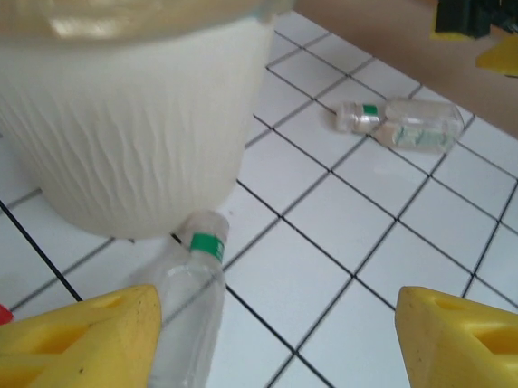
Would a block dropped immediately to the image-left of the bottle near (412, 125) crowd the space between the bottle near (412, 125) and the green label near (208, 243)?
yes
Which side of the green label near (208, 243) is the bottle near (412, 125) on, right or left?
right
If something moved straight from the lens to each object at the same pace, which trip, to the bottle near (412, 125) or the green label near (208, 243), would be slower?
the bottle
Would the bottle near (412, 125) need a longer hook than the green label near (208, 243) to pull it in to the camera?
yes
